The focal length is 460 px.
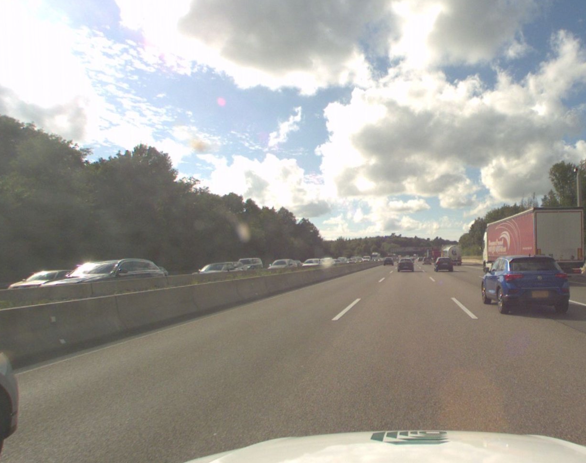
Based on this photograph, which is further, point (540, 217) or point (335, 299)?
point (540, 217)

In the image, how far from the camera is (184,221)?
77.5 meters

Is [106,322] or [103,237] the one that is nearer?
[106,322]

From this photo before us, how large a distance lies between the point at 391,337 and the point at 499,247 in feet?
82.4

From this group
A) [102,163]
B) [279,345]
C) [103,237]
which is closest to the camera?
[279,345]

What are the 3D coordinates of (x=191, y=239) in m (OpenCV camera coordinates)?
(-14.82, 1.37, 78.31)

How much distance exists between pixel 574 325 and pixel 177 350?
7752mm

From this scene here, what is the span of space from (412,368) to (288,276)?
746 inches

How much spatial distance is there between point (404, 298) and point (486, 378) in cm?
1170

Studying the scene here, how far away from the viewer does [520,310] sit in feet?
32.3

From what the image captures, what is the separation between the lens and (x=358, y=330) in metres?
9.73

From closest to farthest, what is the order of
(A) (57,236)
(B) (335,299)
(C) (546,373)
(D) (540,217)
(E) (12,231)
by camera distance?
(C) (546,373) → (B) (335,299) → (D) (540,217) → (E) (12,231) → (A) (57,236)

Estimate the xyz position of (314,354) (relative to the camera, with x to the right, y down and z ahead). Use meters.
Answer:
(0.37, 1.93, 7.48)

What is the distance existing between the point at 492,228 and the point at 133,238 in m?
46.9

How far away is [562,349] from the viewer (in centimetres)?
654

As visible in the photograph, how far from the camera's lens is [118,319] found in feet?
36.4

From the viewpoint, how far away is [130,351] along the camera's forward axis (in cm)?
864

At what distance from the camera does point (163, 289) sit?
1305 centimetres

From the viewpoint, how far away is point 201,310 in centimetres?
1449

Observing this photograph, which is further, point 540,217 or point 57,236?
point 57,236

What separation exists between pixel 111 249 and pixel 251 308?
4883 centimetres

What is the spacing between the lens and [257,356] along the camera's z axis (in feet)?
25.0

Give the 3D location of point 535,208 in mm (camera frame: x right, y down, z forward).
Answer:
(12110, -1196, 21300)
